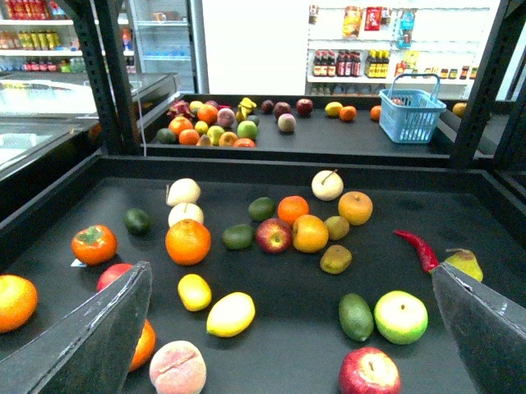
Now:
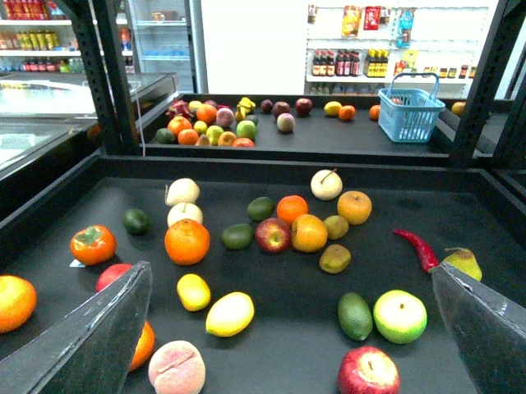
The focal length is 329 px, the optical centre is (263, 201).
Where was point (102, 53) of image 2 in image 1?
[103, 53]
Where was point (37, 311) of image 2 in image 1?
[38, 310]
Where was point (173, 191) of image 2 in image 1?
[174, 191]
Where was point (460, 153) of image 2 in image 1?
[461, 154]
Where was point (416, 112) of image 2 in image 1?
[417, 113]
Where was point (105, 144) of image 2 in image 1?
[106, 144]
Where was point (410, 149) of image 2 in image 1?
[411, 150]
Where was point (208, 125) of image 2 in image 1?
[209, 125]
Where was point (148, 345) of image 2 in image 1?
[149, 345]
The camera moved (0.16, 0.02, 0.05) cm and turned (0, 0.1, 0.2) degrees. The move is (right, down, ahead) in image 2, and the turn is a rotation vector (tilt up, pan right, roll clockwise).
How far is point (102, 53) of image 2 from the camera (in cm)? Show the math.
In image 1: (103, 53)
Lens distortion: small
Without the rotation = (103, 53) rotated by (0, -0.1, -0.2) degrees = (102, 53)
Shift in x = 102 - 102 = 0 px, too small to triangulate
Depth ≈ 95.9 cm
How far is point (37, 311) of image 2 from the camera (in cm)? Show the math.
In image 1: (38, 310)
Lens distortion: small
Without the rotation = (38, 310) rotated by (0, -0.1, -0.2) degrees = (38, 311)
Shift in x = 38 - 37 = 1 px, too small to triangulate
Depth ≈ 61.7 cm
